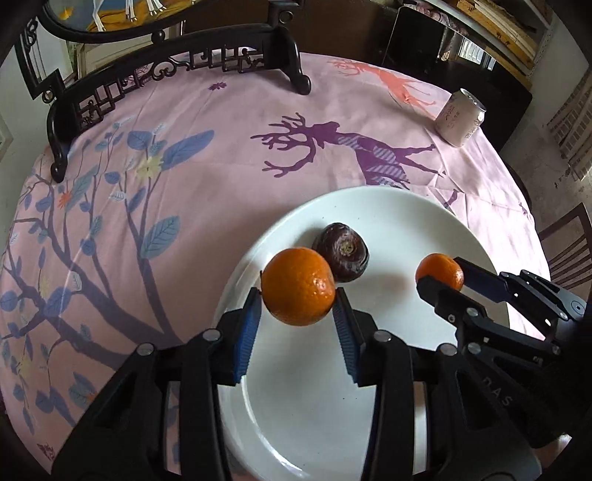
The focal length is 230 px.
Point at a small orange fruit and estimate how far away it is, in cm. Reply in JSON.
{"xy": [296, 279], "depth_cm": 10.0}
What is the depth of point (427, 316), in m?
0.156
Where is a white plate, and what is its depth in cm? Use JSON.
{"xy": [296, 418], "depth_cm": 11.4}
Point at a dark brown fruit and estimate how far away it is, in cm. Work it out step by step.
Pixel: (340, 244)
Opposite edges: (326, 227), (360, 276)
Size in pixels = sqrt((360 - 326)^2 + (276 - 227)^2) = 60 px
True size: about 4.0 cm
Depth = focal length * true size / size in pixels = 230 * 4.0 / 60 = 15.3 cm
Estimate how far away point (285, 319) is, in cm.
10.3
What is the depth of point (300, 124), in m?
0.237
